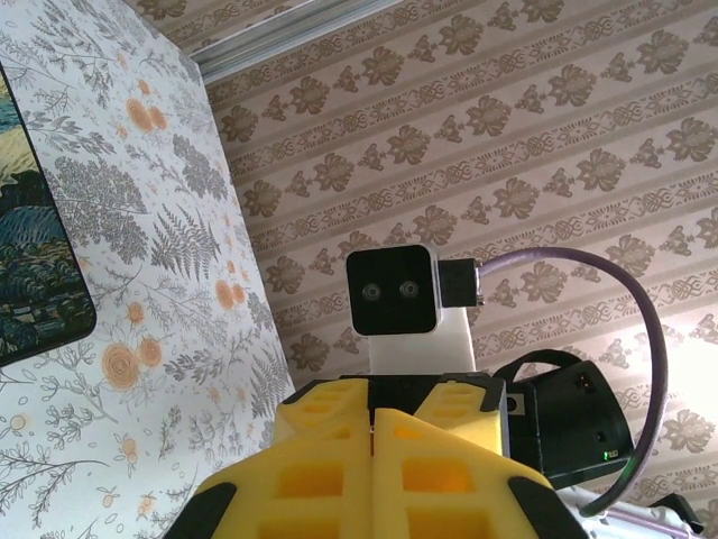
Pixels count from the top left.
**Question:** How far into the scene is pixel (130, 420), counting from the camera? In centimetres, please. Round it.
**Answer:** It's roughly 36 cm from the lens.

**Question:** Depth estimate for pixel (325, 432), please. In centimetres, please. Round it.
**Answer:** Roughly 8 cm.

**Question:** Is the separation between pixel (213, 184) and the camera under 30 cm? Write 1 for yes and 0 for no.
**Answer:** 0

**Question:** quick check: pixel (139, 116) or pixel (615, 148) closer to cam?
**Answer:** I'd say pixel (139, 116).

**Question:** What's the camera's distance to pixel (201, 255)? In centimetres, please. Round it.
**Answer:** The depth is 55 cm.

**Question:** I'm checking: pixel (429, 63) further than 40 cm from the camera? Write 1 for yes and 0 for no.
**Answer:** 1

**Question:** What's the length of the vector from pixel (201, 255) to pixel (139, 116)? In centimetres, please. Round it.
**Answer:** That's roughly 18 cm.

